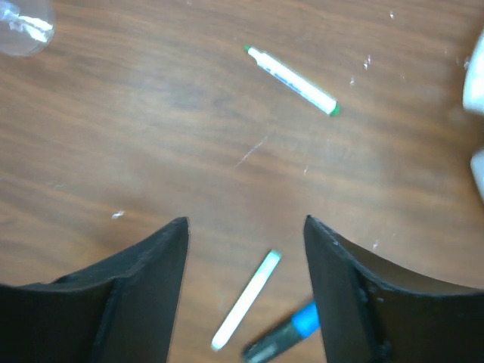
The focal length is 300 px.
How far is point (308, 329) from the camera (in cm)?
30.5
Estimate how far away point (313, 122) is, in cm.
29.4
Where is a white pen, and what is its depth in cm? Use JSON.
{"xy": [303, 87], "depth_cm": 28.8}
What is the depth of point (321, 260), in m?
0.116
